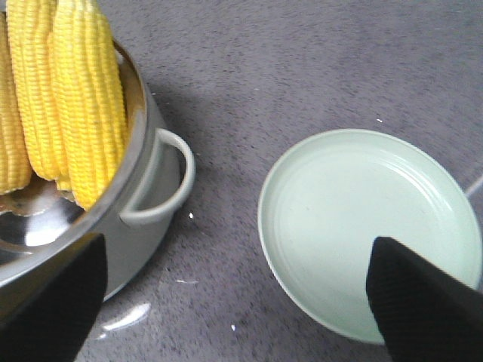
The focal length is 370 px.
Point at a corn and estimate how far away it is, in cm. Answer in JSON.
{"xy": [87, 90], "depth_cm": 27.1}
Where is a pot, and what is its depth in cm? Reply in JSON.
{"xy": [41, 222], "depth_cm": 34.6}
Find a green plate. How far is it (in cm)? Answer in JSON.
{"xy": [346, 188], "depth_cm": 38.7}
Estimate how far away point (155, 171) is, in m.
0.274
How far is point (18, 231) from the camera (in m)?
0.340
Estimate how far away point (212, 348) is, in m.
0.328
